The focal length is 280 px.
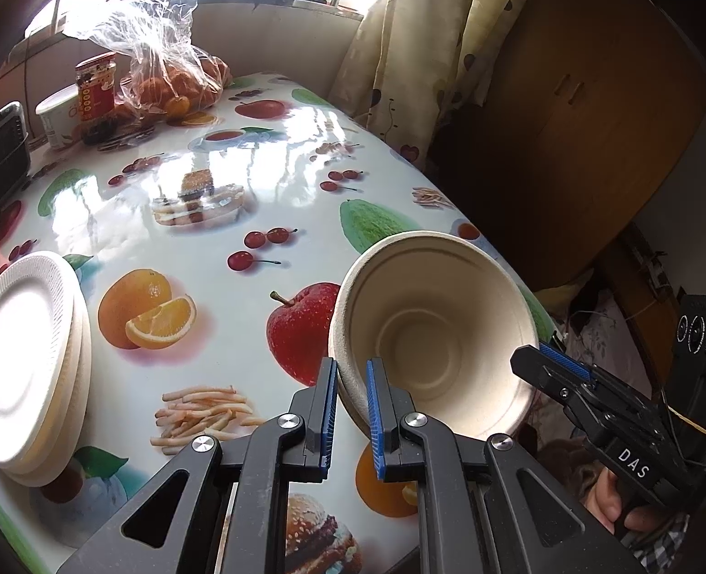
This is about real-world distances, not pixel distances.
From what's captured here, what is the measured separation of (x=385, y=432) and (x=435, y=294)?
122 millimetres

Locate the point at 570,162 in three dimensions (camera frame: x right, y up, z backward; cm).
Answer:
(67.2, 39.0, -60.8)

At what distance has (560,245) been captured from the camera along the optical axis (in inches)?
28.75

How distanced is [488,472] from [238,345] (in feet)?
0.52

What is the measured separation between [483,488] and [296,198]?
272 mm

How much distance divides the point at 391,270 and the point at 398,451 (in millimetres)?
110

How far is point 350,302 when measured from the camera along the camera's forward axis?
138 mm

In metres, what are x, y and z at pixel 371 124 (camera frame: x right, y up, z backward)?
(0.040, 0.347, -0.529)

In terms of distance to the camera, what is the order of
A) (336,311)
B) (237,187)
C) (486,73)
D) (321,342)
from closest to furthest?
(336,311) < (321,342) < (237,187) < (486,73)

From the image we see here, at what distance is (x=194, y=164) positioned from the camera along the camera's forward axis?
10.02 inches

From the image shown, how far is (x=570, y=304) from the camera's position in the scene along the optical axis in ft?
2.64

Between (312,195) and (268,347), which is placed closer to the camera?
(268,347)

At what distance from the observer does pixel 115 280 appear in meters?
0.16

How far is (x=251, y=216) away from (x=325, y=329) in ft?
0.41

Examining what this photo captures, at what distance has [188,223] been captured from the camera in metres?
0.21

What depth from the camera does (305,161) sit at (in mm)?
311

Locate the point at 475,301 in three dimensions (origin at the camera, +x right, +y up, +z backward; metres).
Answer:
(0.082, -0.009, -0.176)

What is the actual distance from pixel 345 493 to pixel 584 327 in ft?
3.82

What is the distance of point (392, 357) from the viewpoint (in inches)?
6.79

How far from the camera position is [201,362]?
0.15 metres

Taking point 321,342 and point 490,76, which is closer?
point 321,342

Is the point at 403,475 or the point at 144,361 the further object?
the point at 144,361

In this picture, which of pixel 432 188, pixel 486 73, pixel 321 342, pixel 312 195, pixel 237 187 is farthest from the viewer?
pixel 486 73
